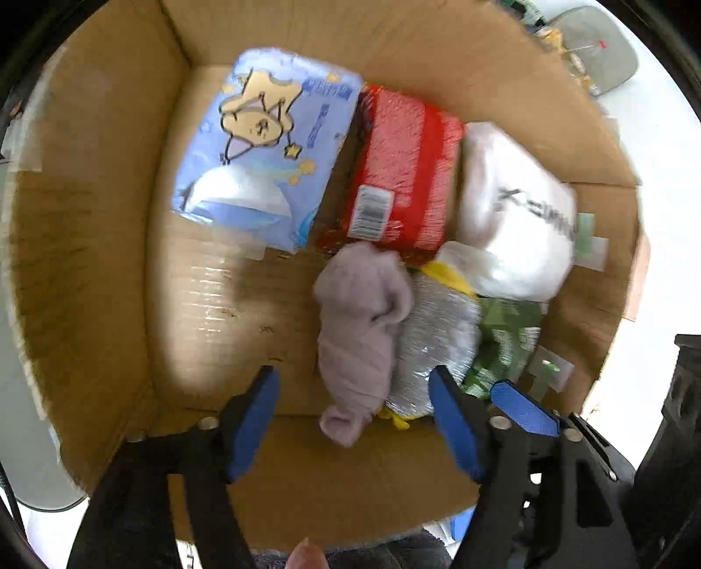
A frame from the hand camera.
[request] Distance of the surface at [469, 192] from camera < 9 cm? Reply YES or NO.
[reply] NO
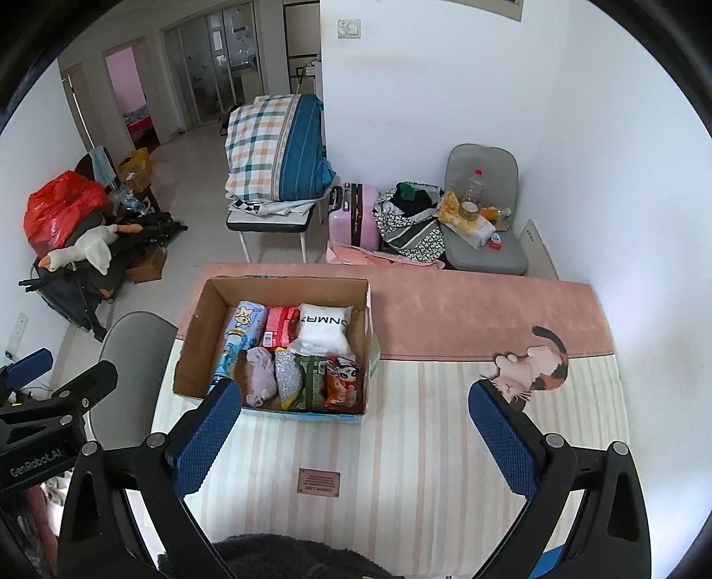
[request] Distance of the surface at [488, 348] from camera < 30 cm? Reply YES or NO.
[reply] NO
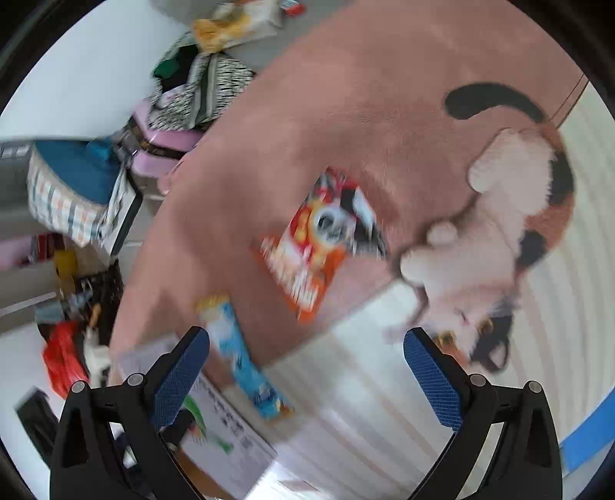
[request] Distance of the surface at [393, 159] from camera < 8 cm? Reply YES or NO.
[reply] NO
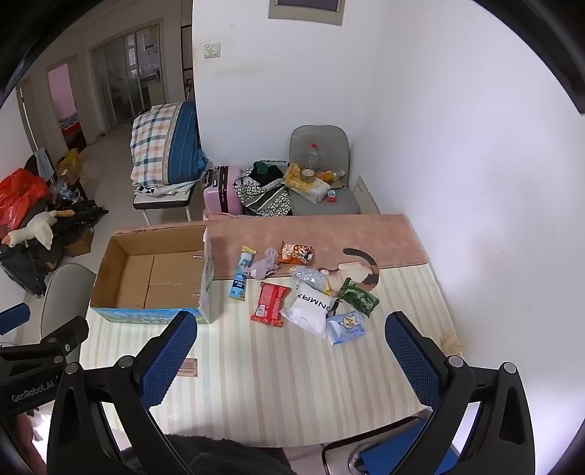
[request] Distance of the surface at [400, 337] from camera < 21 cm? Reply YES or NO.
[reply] YES
